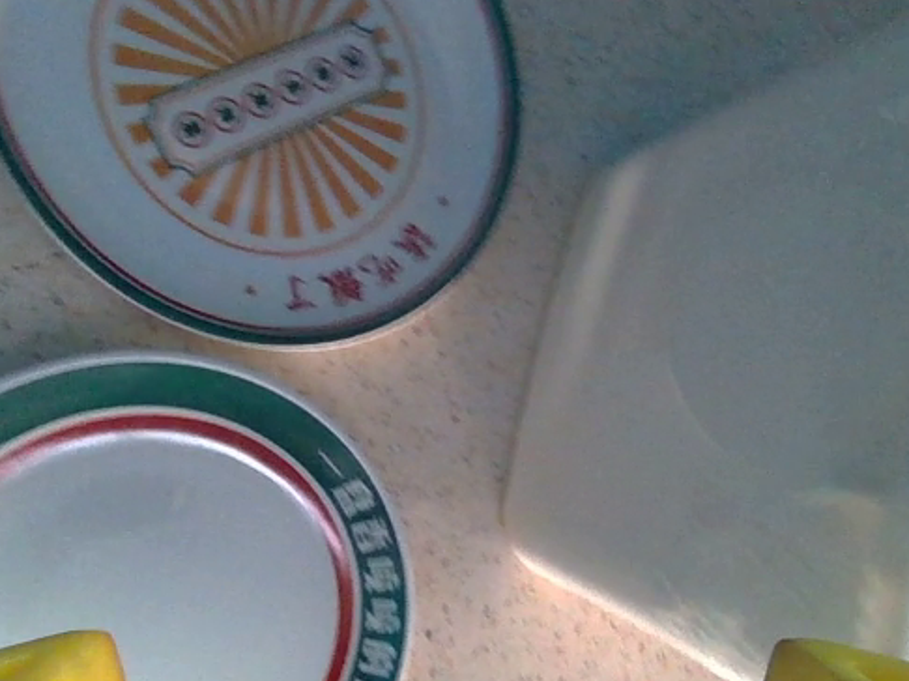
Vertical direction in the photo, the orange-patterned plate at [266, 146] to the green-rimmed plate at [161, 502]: down.
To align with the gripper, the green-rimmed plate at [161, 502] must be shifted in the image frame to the right.
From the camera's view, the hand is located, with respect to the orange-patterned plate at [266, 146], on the right.
